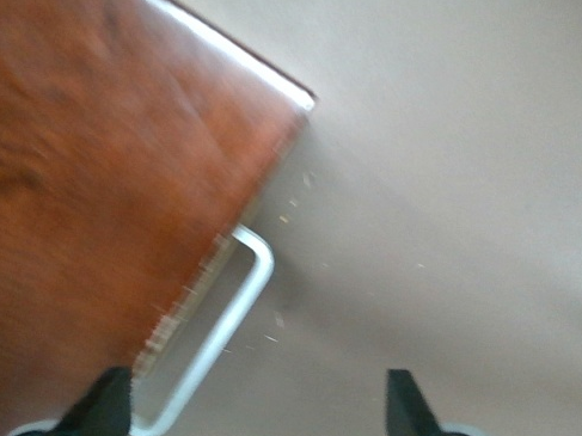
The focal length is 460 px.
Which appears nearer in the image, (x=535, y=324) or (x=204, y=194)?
(x=204, y=194)

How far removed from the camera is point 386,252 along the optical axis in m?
0.46

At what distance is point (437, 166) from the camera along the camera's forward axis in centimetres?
44.7

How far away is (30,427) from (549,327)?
0.47m

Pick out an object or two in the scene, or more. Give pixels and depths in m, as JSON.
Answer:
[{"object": "handle", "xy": [224, 331], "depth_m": 0.346}]

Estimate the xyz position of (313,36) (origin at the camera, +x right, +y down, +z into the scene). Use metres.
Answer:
(0.021, -0.168, 0.425)

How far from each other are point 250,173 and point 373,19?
0.863 feet

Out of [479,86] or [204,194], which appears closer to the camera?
[204,194]

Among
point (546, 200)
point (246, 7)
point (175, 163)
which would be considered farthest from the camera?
point (546, 200)

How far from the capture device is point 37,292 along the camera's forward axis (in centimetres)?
24.7

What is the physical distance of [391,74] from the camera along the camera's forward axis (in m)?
0.43

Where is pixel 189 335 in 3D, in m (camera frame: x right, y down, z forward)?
(-0.104, 0.120, 0.474)

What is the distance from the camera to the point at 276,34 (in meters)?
0.42

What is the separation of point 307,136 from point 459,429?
33.5 centimetres

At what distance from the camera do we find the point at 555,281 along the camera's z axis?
18.46 inches

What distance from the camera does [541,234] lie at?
18.13 inches

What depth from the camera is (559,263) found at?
1.528 feet

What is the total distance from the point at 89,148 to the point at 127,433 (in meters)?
0.14
